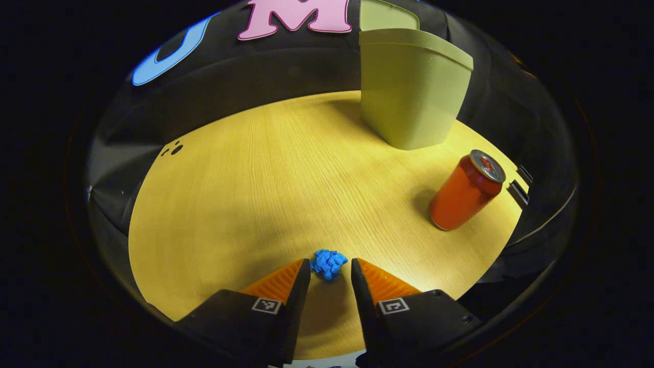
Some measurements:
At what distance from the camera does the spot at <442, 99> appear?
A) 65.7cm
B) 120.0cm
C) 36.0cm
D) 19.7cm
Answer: D) 19.7cm
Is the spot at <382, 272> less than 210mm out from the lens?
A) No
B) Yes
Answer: B) Yes
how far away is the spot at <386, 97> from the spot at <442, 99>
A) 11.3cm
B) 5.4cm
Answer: A) 11.3cm
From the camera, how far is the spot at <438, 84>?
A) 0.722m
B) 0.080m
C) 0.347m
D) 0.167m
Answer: D) 0.167m
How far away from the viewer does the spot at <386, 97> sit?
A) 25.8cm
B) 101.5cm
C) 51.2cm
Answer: A) 25.8cm
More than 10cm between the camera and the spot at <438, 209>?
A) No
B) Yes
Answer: B) Yes
